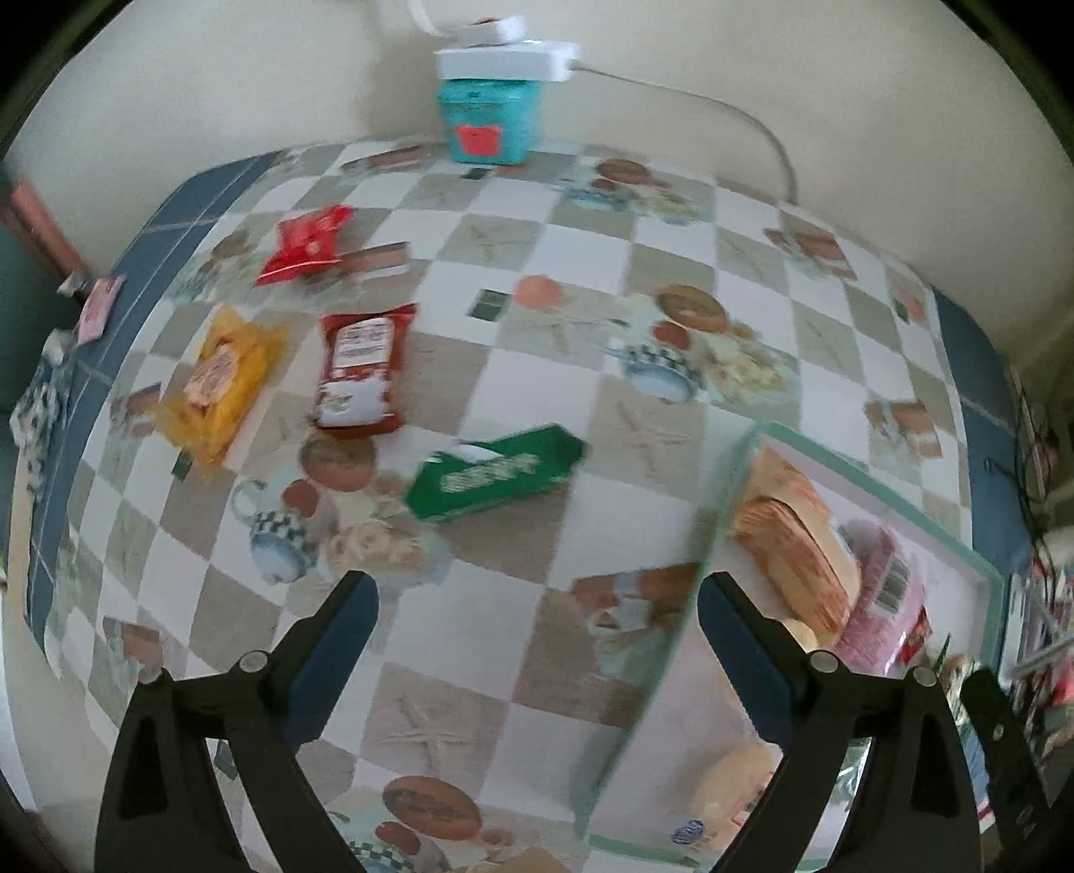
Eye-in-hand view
To push the small red packet at pixel (309, 246) off the farther of the photo's left and right edges, which side of it do I poke, left or right?
a) left
b) right
a)
Treating the picture as a map oriented with south at the top, which is further south: the small red packet at pixel (309, 246) or the green packet at pixel (497, 474)?
a) the green packet
b) the small red packet
b)
If this photo were flipped vertically, top to bottom, would the green packet at pixel (497, 474) be on the right or left side of the yellow packet at pixel (219, 383)?
a) left
b) right
b)
Suppose the arm on whichever side of the frame is closer handles the red-and-white packet at pixel (363, 370). Is that the right-side arm?
a) yes
b) no
b)
